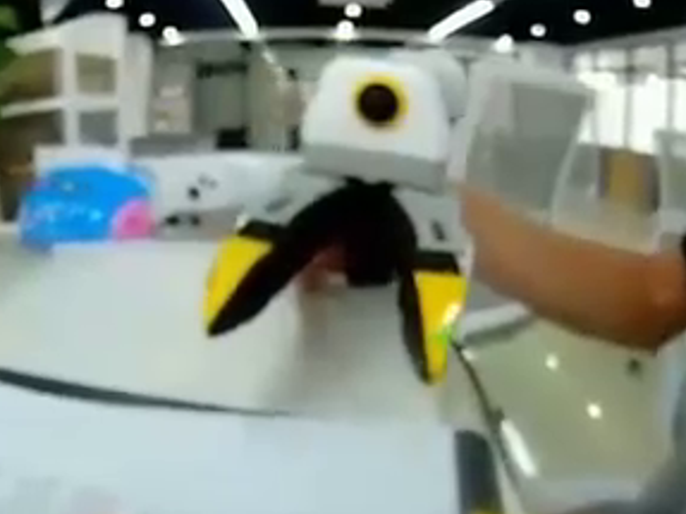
The distance between the camera and the spot at pixel (x=247, y=448) comes out to 0.172 metres.
The distance between the camera and the spot at pixel (x=653, y=49) comes out to 4.376 metres.
The distance between the camera and the spot at pixel (x=476, y=106) comes out to 0.781 metres.
The distance between the camera and the spot at pixel (x=591, y=53) comes out to 5.020 metres.
The distance between the camera and the spot at pixel (x=29, y=350) comes out to 0.233 metres.
The distance between the camera and the spot at pixel (x=37, y=481) comes out to 0.139 metres.
Along the camera's viewing axis, the spot at pixel (x=149, y=113) is 4.770 metres out.
distance from the spot at pixel (x=29, y=350) to the spot at pixel (x=653, y=49) is roughly 5.852 metres
